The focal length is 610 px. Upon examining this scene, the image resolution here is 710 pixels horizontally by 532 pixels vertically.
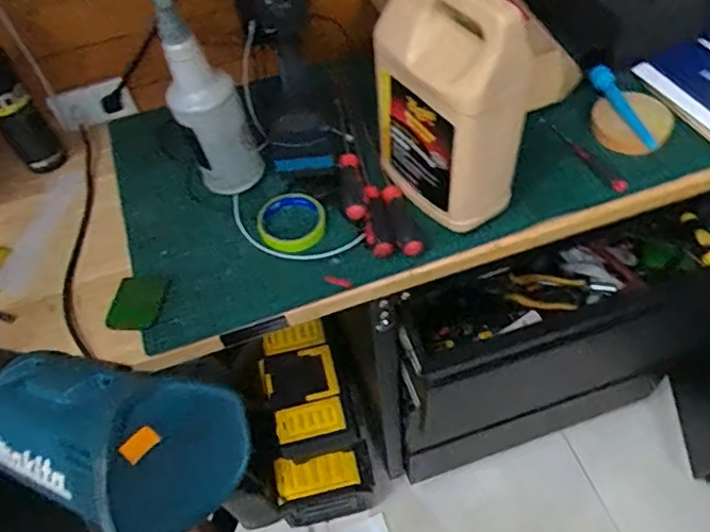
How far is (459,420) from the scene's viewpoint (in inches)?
45.48

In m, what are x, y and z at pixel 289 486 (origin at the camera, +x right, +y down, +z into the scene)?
(-0.135, 0.453, 1.252)

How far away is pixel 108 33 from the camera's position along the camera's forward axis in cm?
94.1

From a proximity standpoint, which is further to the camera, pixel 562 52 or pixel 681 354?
pixel 681 354

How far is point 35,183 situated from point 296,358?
0.623 meters

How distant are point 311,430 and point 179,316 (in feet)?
1.745

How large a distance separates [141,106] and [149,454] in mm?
888

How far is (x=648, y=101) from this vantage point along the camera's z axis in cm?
83.5

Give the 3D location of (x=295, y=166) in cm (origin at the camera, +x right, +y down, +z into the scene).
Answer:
(-8.0, -13.4, 82.0)

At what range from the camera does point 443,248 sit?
0.749m

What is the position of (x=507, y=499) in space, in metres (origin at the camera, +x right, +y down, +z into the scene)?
(0.328, 0.504, 1.318)

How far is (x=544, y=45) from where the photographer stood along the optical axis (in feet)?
2.630

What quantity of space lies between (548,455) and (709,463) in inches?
12.30

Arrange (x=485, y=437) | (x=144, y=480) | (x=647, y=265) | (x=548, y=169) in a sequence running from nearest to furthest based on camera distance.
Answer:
(x=144, y=480) → (x=548, y=169) → (x=647, y=265) → (x=485, y=437)

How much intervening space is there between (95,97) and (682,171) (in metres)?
0.895

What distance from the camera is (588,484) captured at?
1298mm

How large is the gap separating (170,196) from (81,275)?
0.557 ft

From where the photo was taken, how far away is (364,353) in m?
1.209

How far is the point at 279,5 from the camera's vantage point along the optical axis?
0.716 metres

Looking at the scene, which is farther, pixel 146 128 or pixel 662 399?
pixel 662 399

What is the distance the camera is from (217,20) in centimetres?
105.5

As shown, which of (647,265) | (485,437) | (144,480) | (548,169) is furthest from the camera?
(485,437)

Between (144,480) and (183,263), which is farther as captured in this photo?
(183,263)
